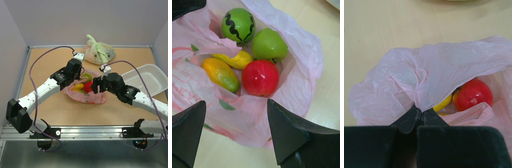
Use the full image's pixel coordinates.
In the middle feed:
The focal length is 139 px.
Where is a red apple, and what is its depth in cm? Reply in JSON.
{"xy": [261, 77], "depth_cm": 26.7}
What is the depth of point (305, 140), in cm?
6.1
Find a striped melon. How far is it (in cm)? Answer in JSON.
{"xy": [237, 24], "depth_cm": 29.4}
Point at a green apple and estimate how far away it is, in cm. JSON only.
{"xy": [269, 45], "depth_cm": 28.8}
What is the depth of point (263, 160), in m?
0.30
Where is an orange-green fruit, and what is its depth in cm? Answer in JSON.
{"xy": [220, 74], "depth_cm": 28.9}
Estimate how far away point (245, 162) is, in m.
0.30
